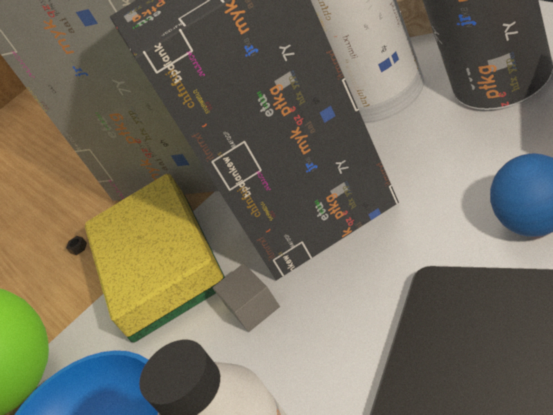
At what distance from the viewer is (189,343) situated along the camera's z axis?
0.33m

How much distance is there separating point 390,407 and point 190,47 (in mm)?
200

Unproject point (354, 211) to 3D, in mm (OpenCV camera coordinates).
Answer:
(47, 3, 489)

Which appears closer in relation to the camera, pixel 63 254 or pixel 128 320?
pixel 128 320

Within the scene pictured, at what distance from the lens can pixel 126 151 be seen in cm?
57.8

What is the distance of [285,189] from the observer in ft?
1.51

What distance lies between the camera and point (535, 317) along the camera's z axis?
389mm

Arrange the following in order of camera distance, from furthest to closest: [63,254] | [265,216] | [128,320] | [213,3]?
[63,254]
[128,320]
[265,216]
[213,3]

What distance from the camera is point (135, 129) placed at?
1.828 ft

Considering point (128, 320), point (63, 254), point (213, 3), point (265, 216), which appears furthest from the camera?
point (63, 254)

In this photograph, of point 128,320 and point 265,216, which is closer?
point 265,216

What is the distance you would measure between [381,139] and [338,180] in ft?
0.30

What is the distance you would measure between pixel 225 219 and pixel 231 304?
0.10 m

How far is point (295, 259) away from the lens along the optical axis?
19.34 inches

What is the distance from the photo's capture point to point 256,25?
401 millimetres

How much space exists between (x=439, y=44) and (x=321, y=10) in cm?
7.8

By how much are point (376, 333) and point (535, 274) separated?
8.9cm

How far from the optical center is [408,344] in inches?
16.07

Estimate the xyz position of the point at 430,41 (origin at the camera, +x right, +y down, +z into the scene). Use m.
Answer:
(0.116, -0.125, 0.606)

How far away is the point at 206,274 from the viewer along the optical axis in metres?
0.50

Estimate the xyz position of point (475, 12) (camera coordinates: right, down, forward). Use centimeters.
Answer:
(11.6, -11.4, 46.9)

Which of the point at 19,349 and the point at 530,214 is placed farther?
the point at 19,349
